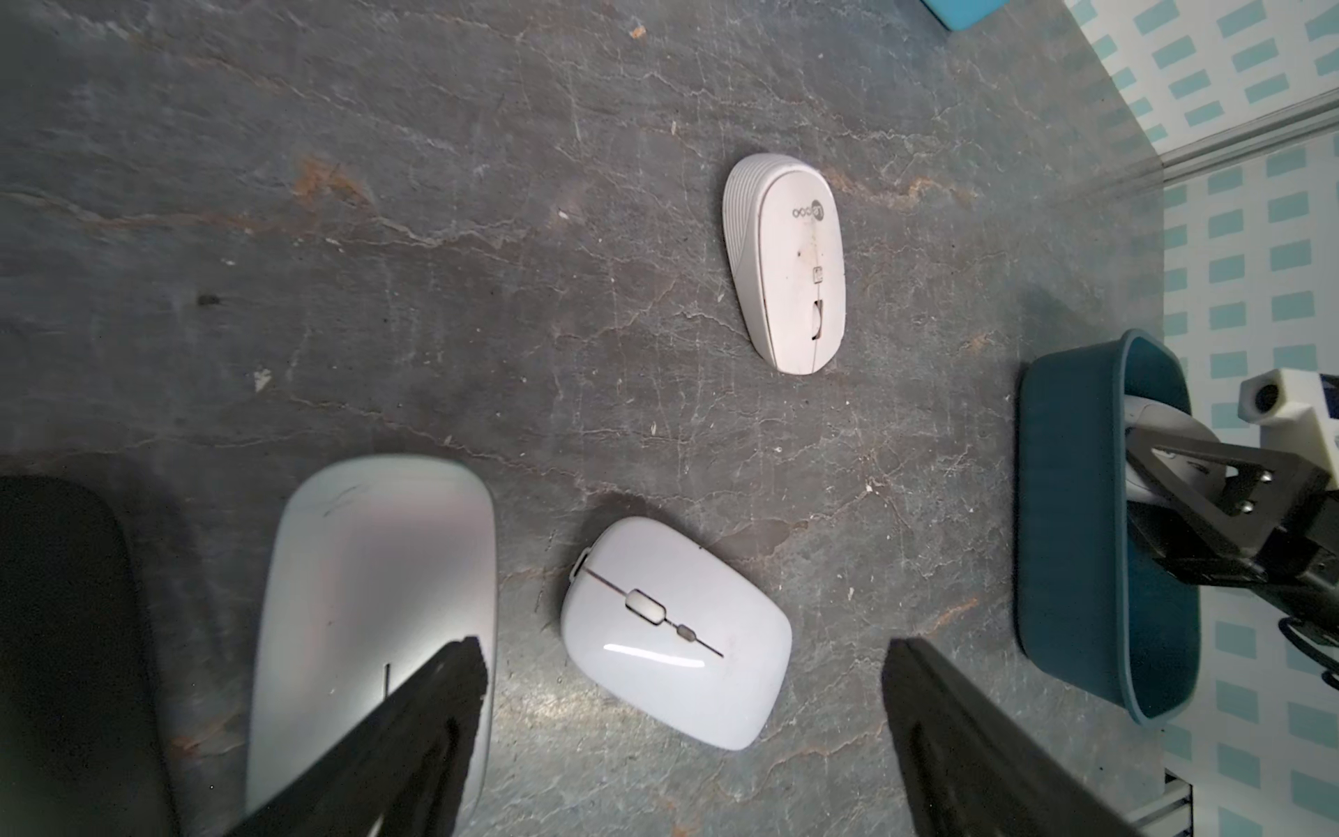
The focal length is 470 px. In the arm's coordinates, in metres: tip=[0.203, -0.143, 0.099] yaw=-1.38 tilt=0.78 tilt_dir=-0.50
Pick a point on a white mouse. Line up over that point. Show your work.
White mouse: pixel (676, 635)
Spot straight below the gripper: (546, 575)
Gap right in the image ≈ 0.041 m
Gap up in the image ≈ -0.019 m
Image right, in the arm's axes = (cos(yaw), sin(yaw)) = (cos(-1.38), sin(-1.38)) = (0.190, -0.982)
Image up, in the arm's axes = (-sin(yaw), cos(yaw)) = (0.982, 0.190)
Move = gap right × image right + gap up × image up = 0.041 × (0.190, -0.982) + (-0.019) × (0.982, 0.190) = (-0.011, -0.044) m
Goal = tip + move = (0.203, -0.143) + (-0.011, -0.044) = (0.192, -0.187) m
Distance to move = √((-0.011)² + (-0.044)²) = 0.045 m
Lined up before the move (within 0.02 m)? 0.045 ≥ 0.02, so no
